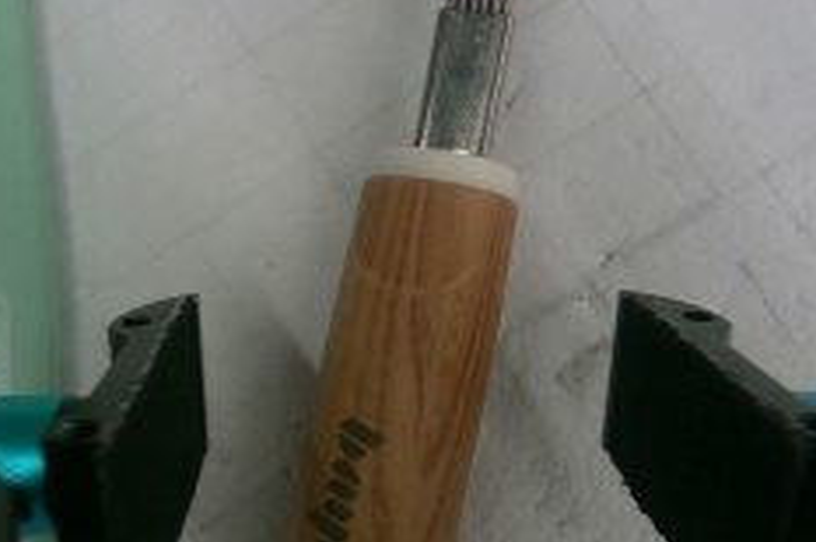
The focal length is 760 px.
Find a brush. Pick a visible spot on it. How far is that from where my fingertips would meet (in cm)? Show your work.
Where the fingertips would meet: pixel (388, 378), depth ≈ 11.2 cm
Brush: pixel (408, 351), depth ≈ 9.1 cm
Ahead = object depth - fingertip depth = 9.1 - 11.2 = -2.1 cm
Right of the fingertips ≈ 0.1 cm
Down from the fingertips ≈ -0.5 cm
Straight-line distance = √(ahead² + right² + down²) = √((-2.1)² + 0.1² + (-0.5)²) = 2.2 cm
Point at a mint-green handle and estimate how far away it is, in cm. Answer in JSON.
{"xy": [1, 243], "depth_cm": 11.1}
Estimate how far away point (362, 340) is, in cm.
9.3
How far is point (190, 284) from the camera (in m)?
0.12
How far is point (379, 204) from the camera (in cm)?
9.5
